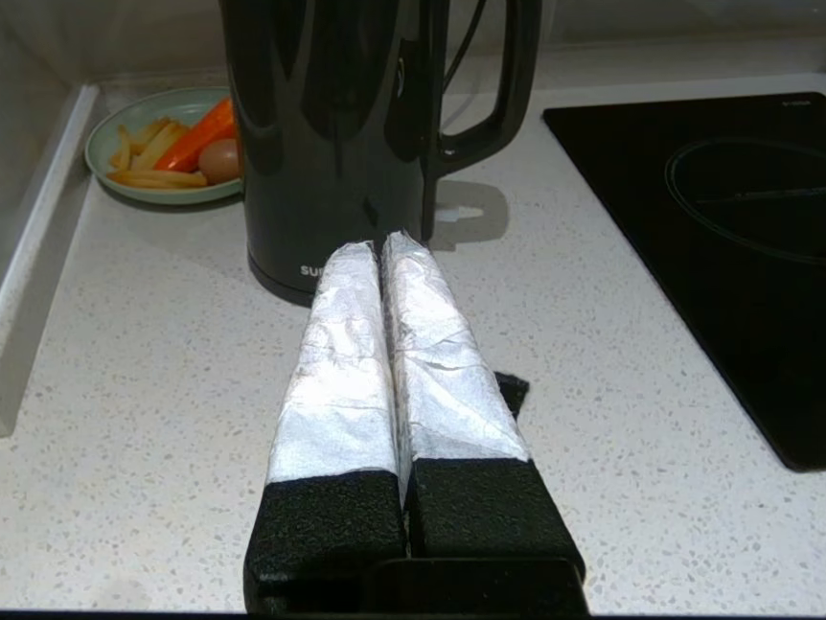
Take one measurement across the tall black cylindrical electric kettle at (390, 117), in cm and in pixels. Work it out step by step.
Real span ~ 18.6 cm
Opposite edges: (234, 117), (524, 117)
Apparent span = 524 - 234 = 290 px
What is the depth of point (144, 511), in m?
0.352
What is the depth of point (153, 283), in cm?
48.8
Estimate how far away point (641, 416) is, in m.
0.387
